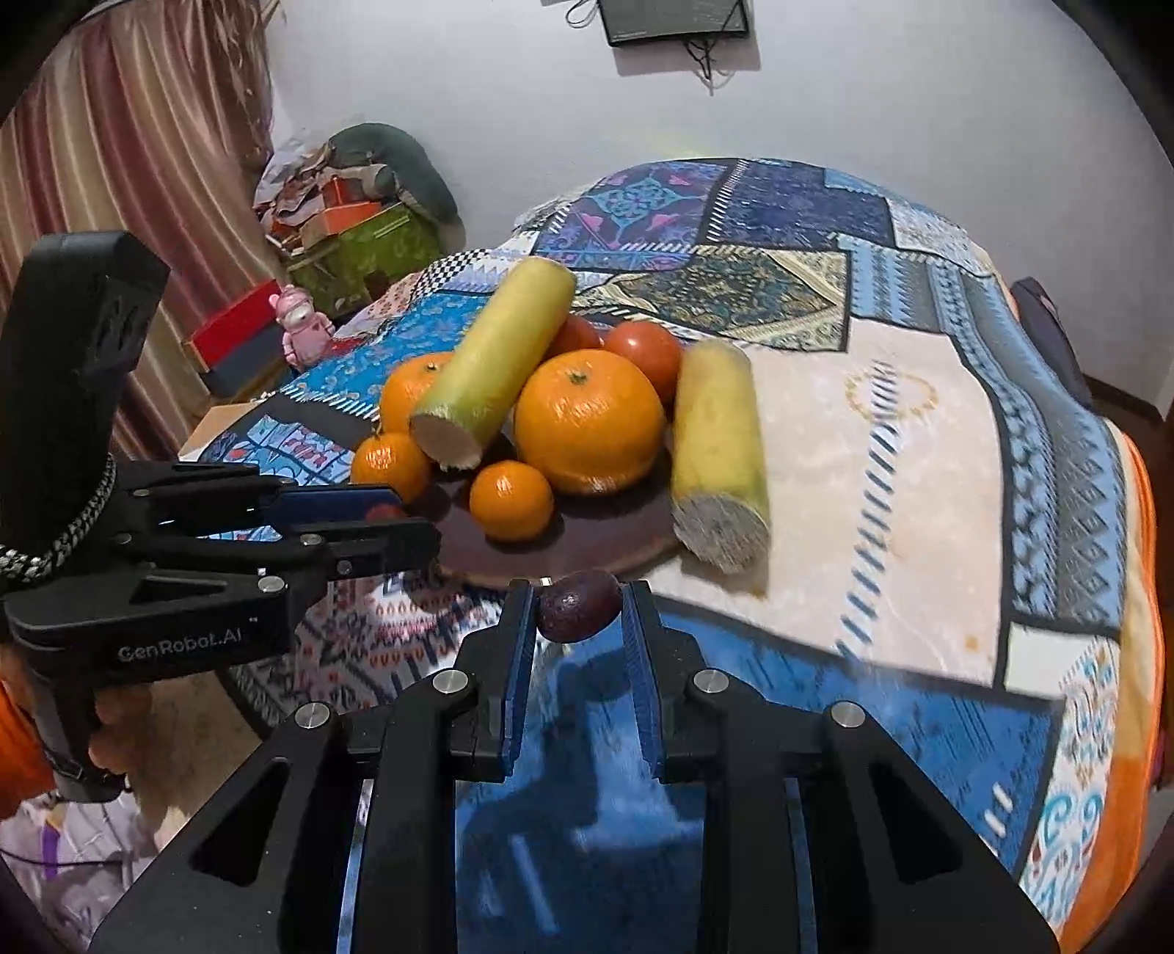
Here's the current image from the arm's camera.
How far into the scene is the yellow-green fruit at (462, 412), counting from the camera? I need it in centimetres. I'd estimate 17.8 cm.
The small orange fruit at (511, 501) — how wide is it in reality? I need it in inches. It's about 1.4 in across.
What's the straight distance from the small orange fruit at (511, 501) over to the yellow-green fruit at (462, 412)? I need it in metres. I'd say 0.041 m.
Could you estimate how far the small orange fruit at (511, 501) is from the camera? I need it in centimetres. The camera is 17.9 cm from the small orange fruit at (511, 501).
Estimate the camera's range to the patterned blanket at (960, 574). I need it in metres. Roughly 0.131 m from the viewpoint.
